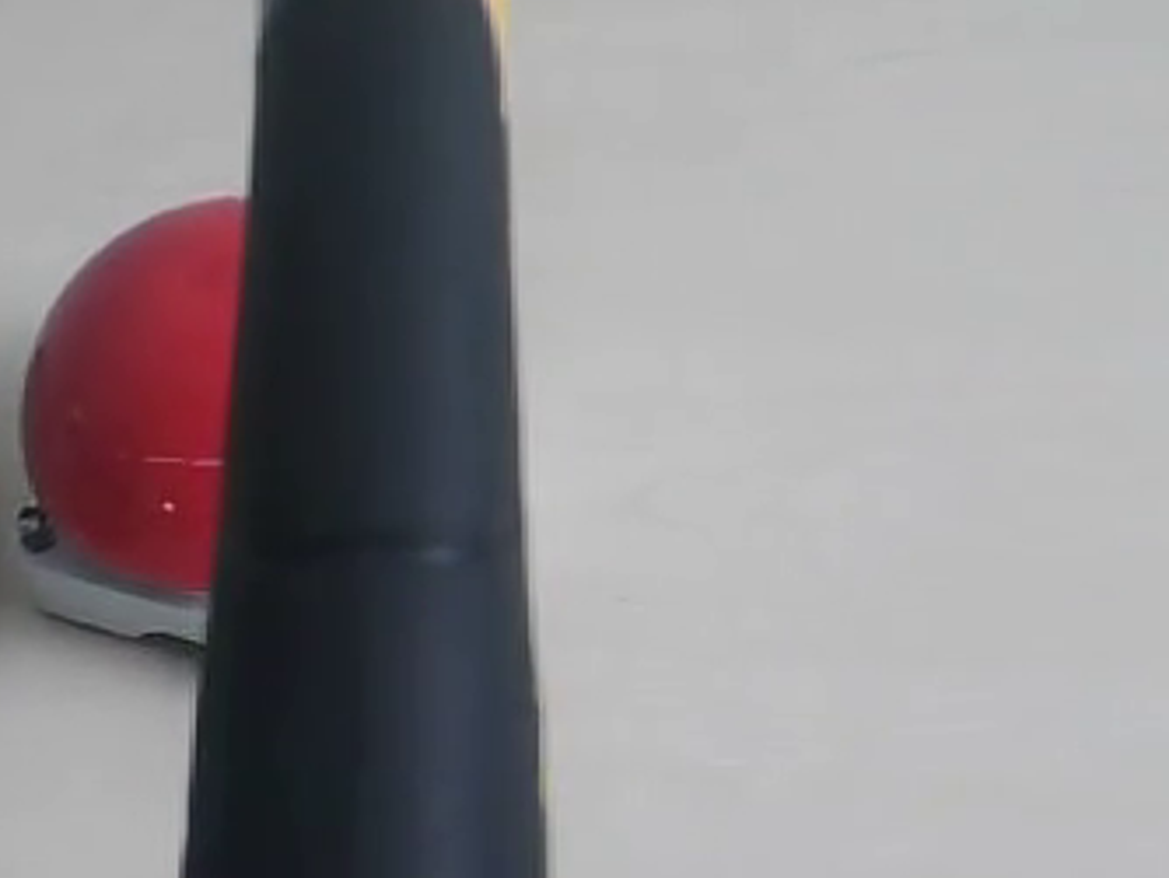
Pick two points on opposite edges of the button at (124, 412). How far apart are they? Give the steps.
Physical size ≈ 8.6 cm
Endpoints: (106, 633), (141, 225)
Size in pixels = √((141 - 106)² + (633 - 225)²) = 409 px
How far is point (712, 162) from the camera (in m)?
0.42
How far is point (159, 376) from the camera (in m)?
0.33
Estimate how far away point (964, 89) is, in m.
0.42
